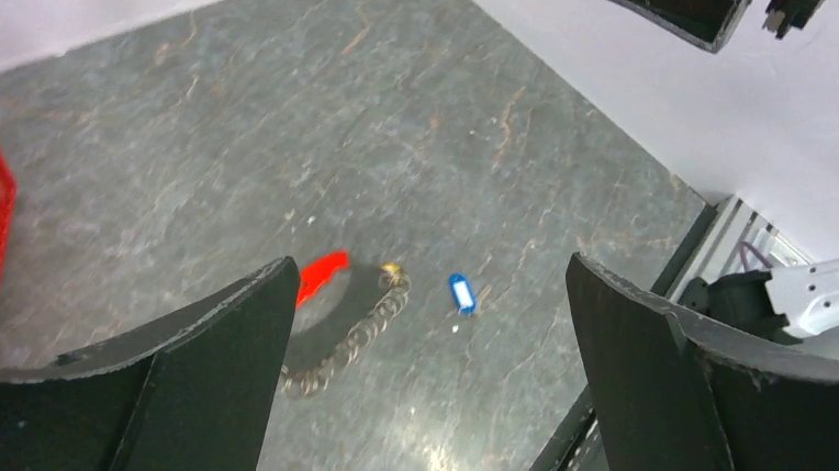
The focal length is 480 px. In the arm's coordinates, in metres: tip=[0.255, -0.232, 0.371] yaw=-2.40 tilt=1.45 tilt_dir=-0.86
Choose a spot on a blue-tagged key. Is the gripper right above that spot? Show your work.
Blue-tagged key: pixel (463, 298)
Going straight down, the gripper lands at: (335, 429)
Gap right in the image ≈ 0.130 m
Gap up in the image ≈ 0.143 m
Image right, in the arm's axes = (cos(yaw), sin(yaw)) = (cos(-2.40), sin(-2.40)) = (-0.737, -0.675)
Image up, in the arm's axes = (-sin(yaw), cos(yaw)) = (0.675, -0.737)
Move = gap right × image right + gap up × image up = 0.130 × (-0.737, -0.675) + 0.143 × (0.675, -0.737) = (0.001, -0.193) m
Target = tip + move = (0.255, -0.232) + (0.001, -0.193) = (0.256, -0.425) m
Distance to move = √(0.001² + (-0.193)²) = 0.193 m
Lined up (within 0.02 m)? 0.193 ≥ 0.02, so no
